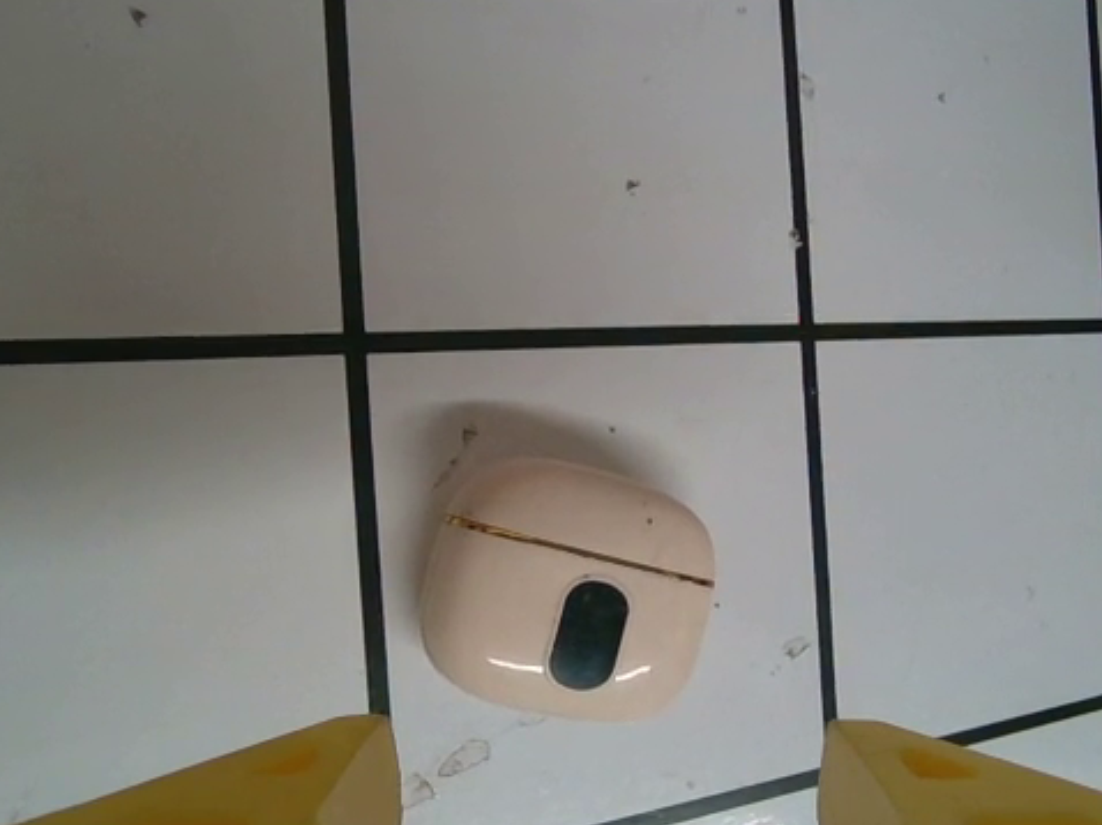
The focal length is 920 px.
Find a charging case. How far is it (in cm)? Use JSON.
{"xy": [570, 616], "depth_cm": 15.7}
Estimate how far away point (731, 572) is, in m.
0.20
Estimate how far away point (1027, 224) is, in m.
0.23
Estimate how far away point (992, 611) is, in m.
0.23
